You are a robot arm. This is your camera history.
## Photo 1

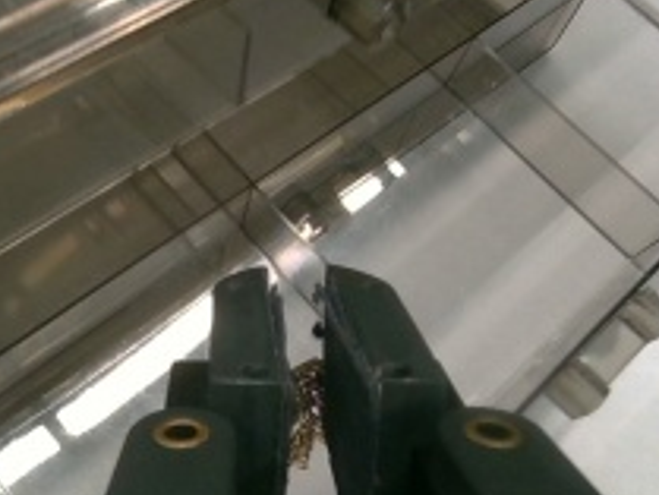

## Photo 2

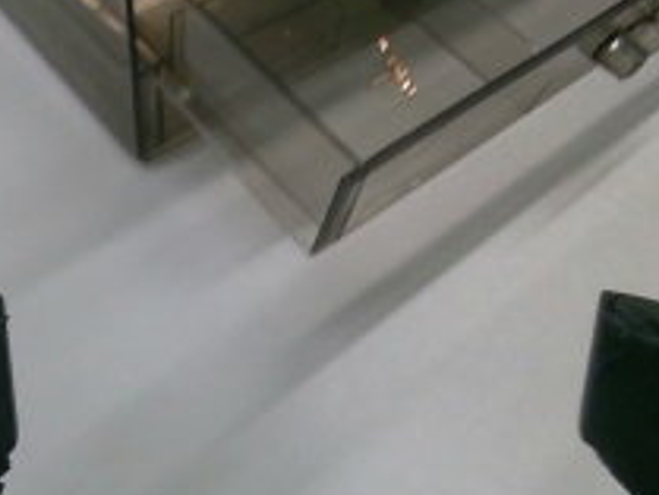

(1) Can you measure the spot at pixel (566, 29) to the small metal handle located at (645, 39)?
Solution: 8.4 centimeters
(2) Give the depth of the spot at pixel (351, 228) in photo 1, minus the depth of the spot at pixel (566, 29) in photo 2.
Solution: -7.6 centimeters
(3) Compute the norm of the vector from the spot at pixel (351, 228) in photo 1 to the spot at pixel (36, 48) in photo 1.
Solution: 12.9 centimeters
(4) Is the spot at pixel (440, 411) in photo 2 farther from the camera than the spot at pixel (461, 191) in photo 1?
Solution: no
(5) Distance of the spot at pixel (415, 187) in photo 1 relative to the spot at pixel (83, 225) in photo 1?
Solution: 10.0 centimeters
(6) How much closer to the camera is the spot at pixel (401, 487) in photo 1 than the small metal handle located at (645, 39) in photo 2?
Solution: 12.5 centimeters
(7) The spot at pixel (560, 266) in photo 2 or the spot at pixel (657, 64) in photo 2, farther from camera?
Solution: the spot at pixel (657, 64) in photo 2
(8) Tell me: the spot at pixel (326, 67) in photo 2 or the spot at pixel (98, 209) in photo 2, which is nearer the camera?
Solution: the spot at pixel (98, 209) in photo 2
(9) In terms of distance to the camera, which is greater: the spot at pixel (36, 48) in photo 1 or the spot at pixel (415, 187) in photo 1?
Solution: the spot at pixel (415, 187) in photo 1
